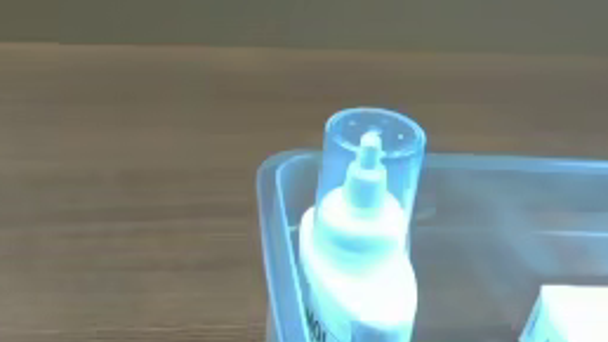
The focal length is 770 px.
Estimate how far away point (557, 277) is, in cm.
32.8
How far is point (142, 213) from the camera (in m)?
0.420
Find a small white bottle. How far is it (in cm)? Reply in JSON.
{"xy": [354, 227], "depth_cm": 22.7}
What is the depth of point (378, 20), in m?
0.626
